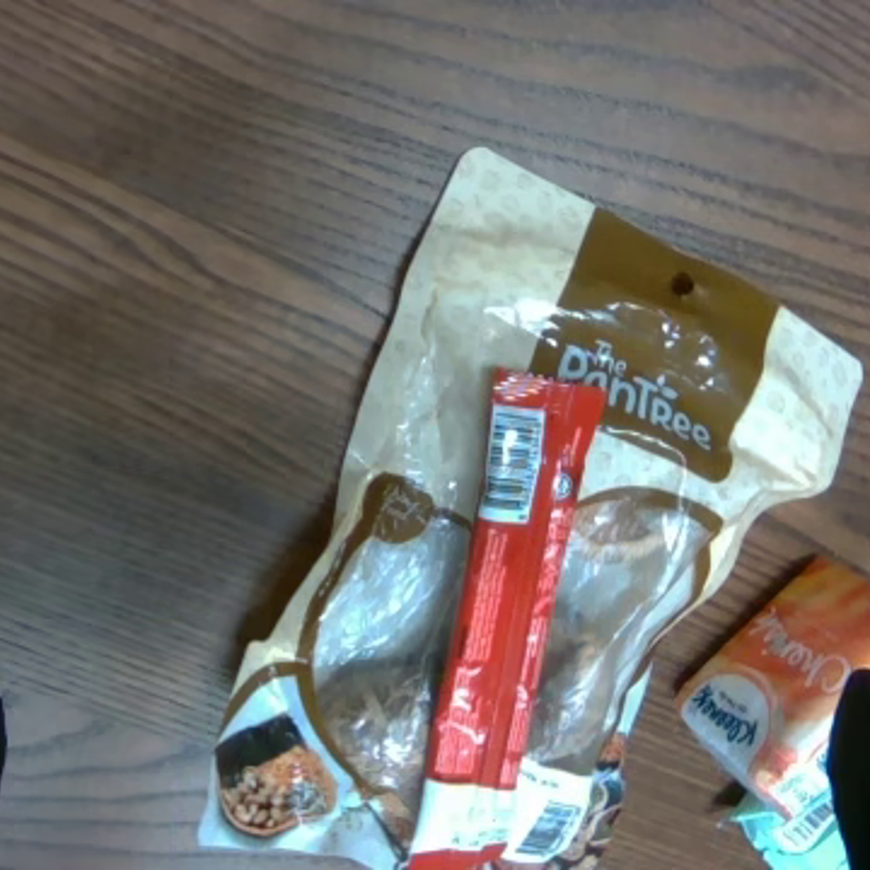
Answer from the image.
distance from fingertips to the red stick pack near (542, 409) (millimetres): 138
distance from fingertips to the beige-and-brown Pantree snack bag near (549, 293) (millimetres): 161
